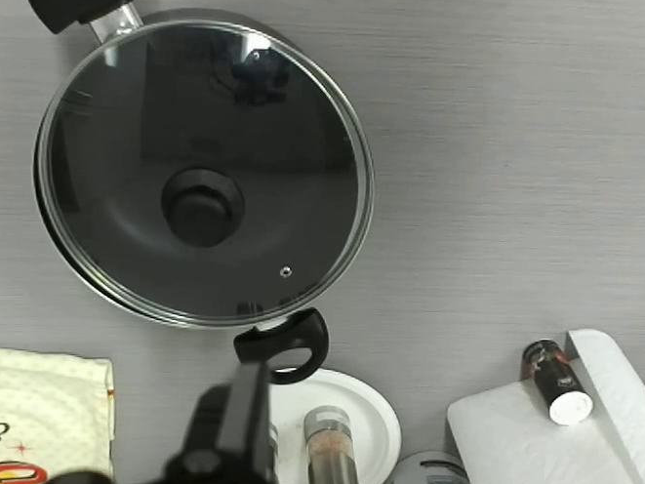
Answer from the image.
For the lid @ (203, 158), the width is 24 cm.
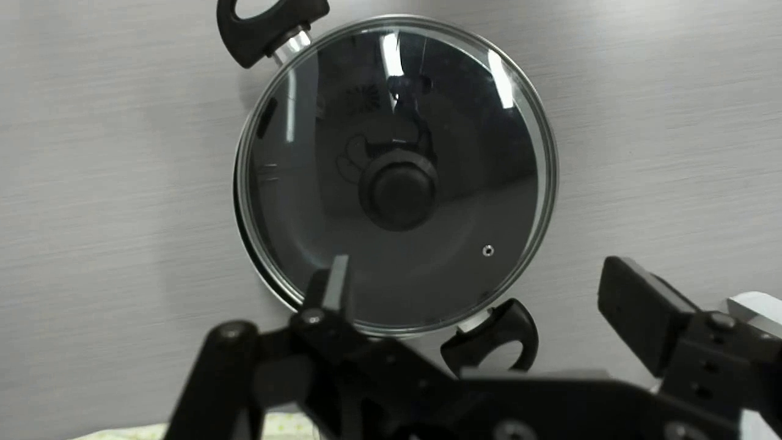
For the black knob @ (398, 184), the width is 5 cm.
